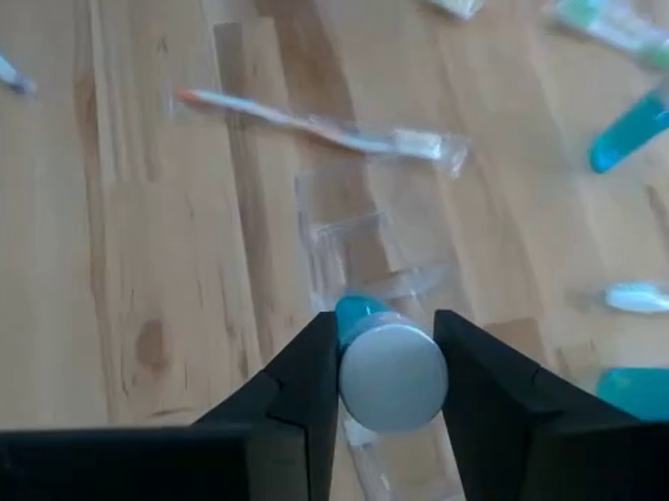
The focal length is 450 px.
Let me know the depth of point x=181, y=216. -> It's about 29.8 cm away.
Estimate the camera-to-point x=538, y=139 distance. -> Somewhere near 30.4 cm.
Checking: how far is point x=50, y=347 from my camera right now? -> 28.0 cm, roughly.
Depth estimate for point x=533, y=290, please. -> I'd say 28.0 cm.
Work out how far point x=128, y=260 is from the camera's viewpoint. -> Point x=128, y=260 sits about 29.2 cm away.
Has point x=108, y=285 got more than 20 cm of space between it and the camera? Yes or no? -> yes
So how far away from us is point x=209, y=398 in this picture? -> Its depth is about 27.1 cm.
